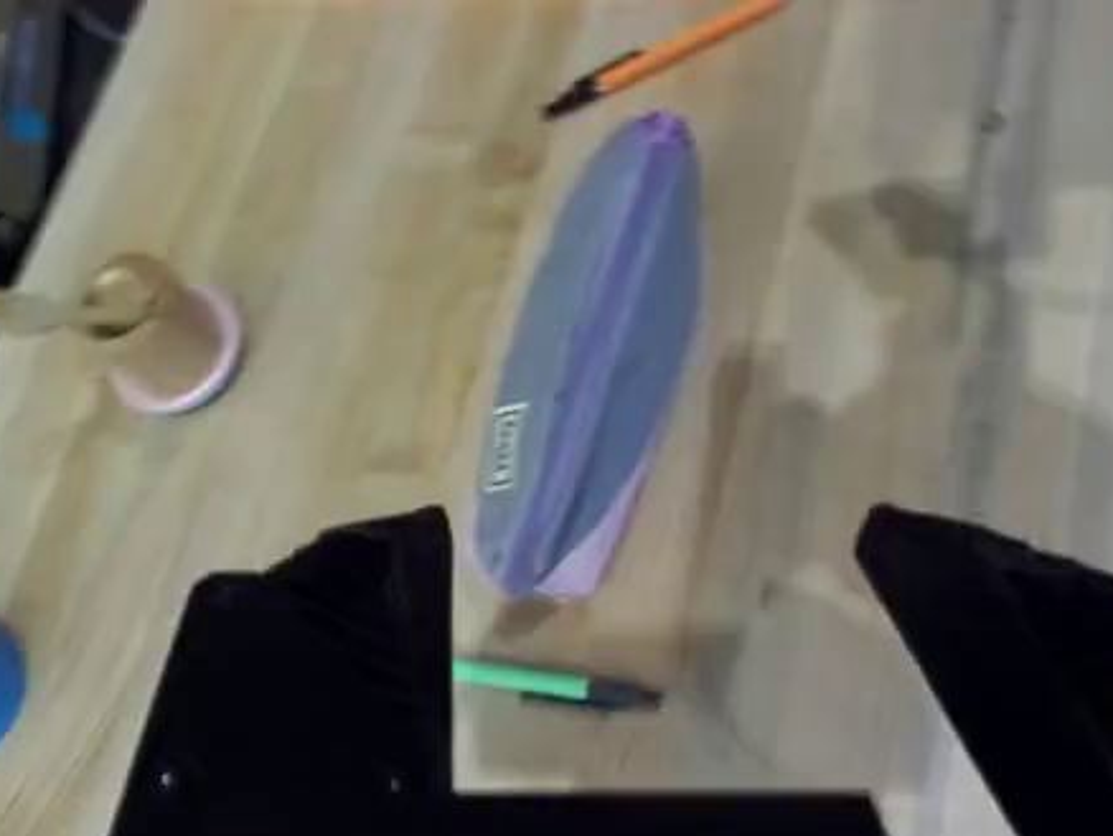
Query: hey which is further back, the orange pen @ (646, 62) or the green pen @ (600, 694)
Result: orange pen
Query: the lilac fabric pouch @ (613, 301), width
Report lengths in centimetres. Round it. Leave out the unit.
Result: 8
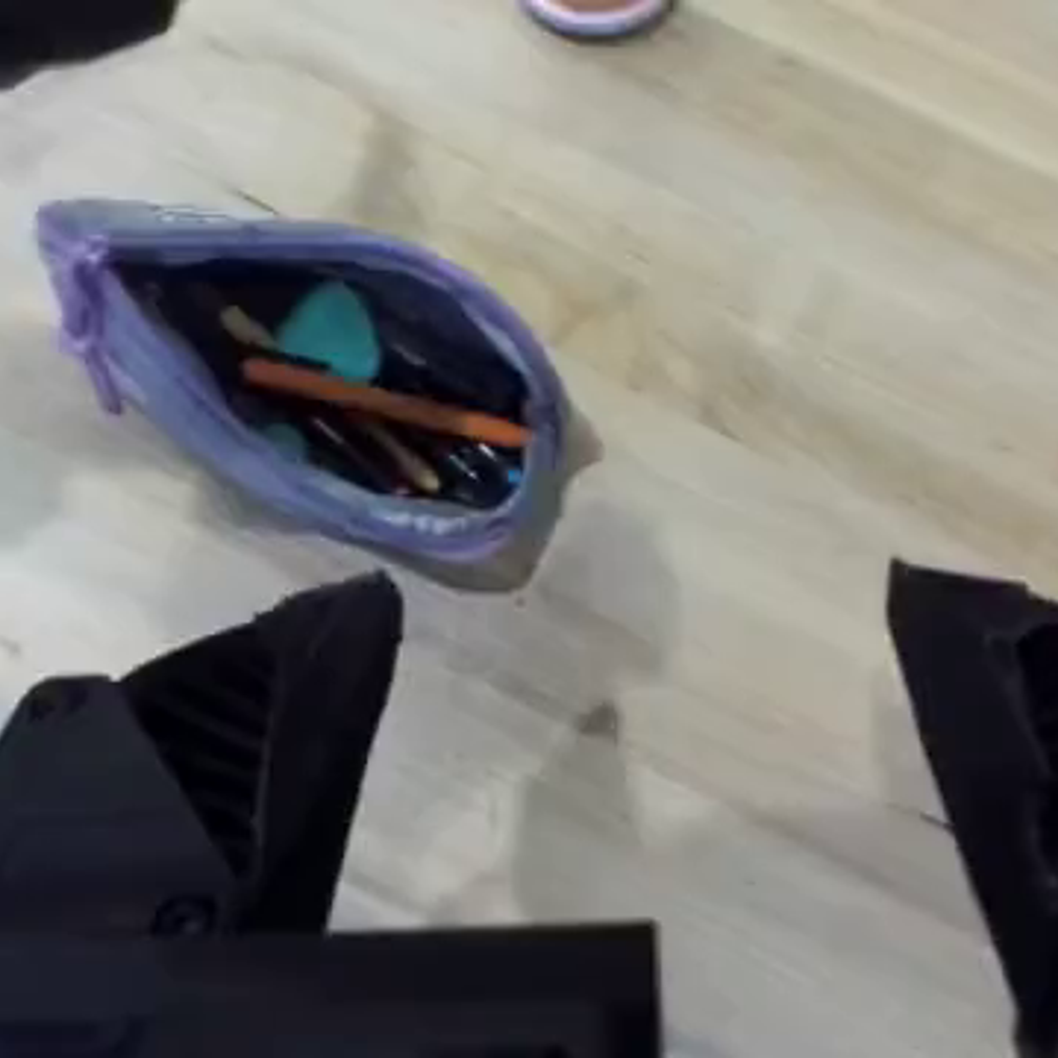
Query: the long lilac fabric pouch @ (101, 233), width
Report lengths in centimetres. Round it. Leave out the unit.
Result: 10
